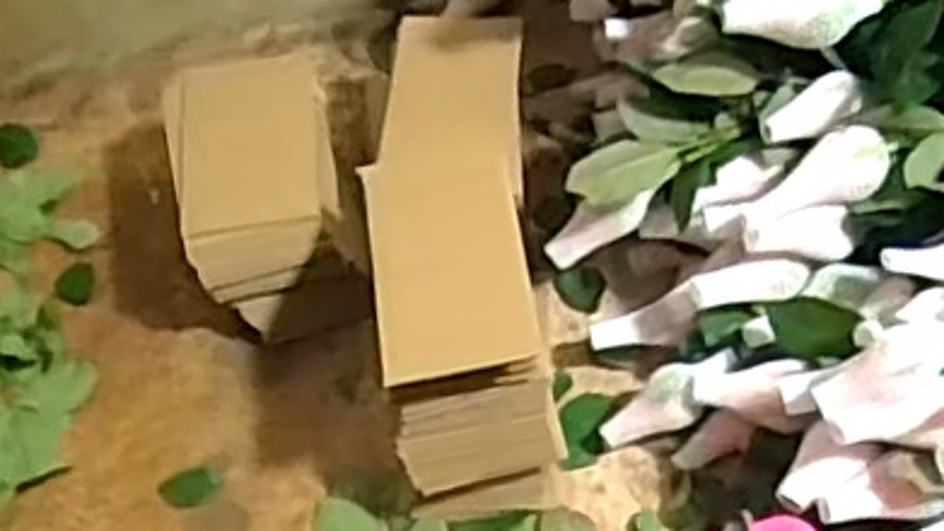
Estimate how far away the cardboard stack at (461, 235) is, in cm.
72.7
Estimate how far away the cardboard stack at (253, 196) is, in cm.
82.3
